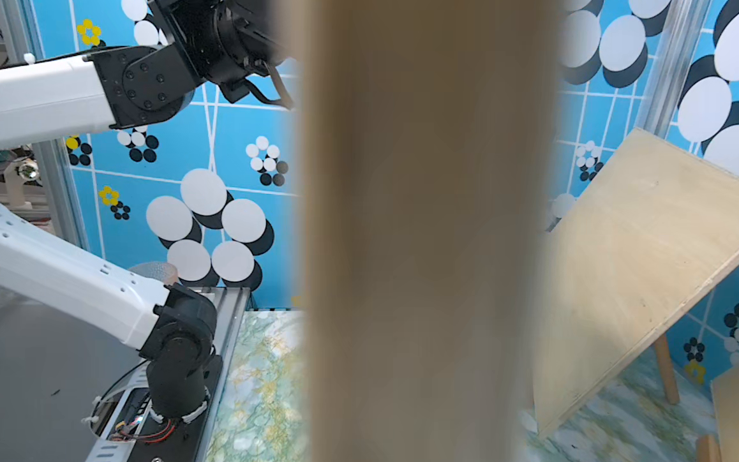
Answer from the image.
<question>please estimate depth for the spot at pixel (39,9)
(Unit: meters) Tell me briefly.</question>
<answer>Roughly 0.624m from the viewpoint.</answer>
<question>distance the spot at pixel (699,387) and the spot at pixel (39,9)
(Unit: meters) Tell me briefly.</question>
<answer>approx 1.078m</answer>
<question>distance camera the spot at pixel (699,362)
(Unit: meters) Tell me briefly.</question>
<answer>0.671m or so.</answer>
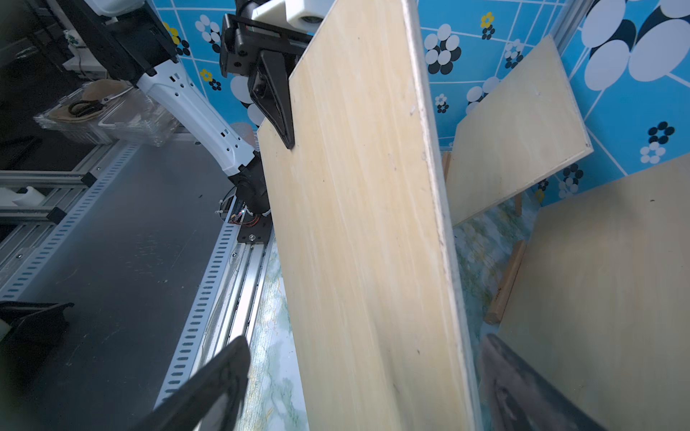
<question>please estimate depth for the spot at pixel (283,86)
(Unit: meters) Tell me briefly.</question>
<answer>Roughly 0.227m from the viewpoint.</answer>
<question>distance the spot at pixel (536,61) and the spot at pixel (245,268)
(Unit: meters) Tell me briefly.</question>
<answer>approx 0.795m</answer>
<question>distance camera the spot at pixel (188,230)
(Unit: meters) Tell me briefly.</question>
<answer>0.561m or so.</answer>
